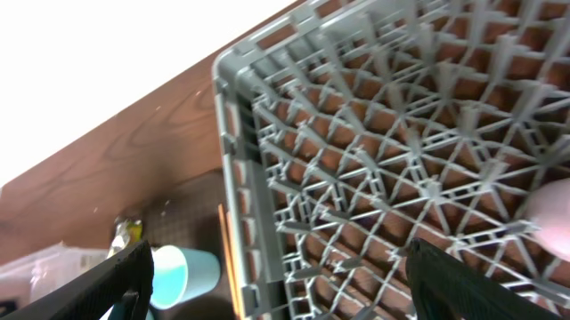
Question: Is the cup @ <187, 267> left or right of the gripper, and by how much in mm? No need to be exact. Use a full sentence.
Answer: Centering the tool tip on the cup @ <187, 267> calls for a sideways translation of 124 mm to the left.

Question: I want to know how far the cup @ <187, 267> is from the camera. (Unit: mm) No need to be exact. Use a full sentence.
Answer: In this image, the depth of the cup @ <187, 267> is roughly 372 mm.

